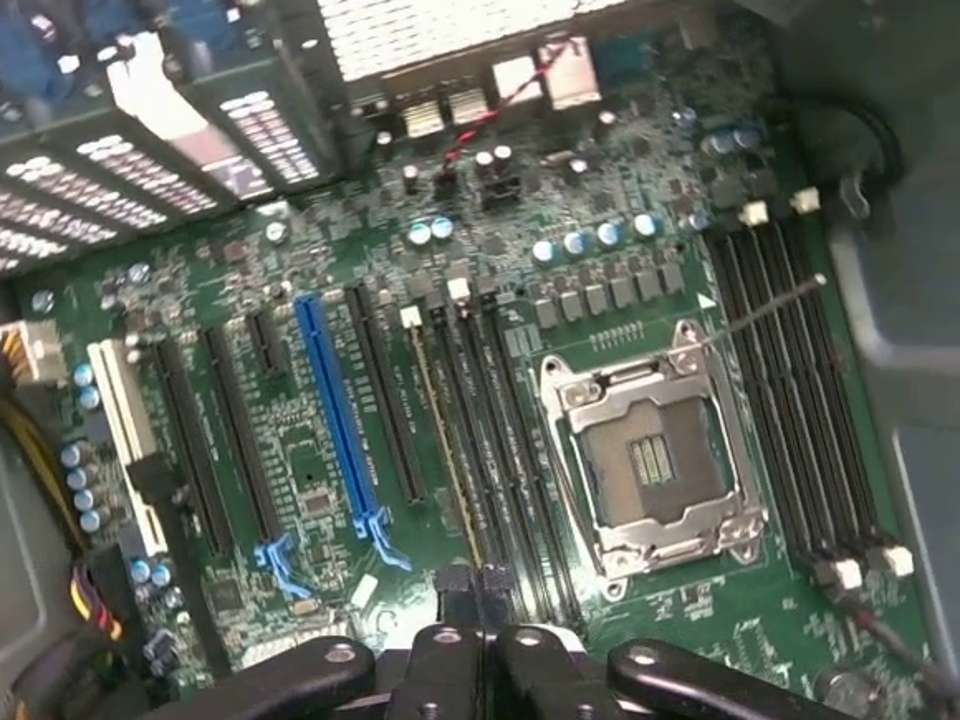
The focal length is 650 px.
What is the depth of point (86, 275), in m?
0.269
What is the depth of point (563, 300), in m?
0.260
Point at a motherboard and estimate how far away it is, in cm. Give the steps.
Position in the image: (403, 373)
Endpoints: (131, 568), (855, 361)
Size in pixels = √((855 − 131)² + (568 − 361)²) = 753 px
Real size ≈ 31.0 cm
Depth = focal length × real size ÷ size in pixels = 650 × 31.0 ÷ 753 = 26.8 cm
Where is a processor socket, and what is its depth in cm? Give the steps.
Position in the image: (649, 432)
Endpoints: (628, 362), (682, 562)
Size in pixels = √((682 − 628)² + (562 − 362)²) = 207 px
Real size ≈ 8.4 cm
Depth = focal length × real size ÷ size in pixels = 650 × 8.4 ÷ 207 = 26.4 cm
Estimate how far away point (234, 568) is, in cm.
27.2
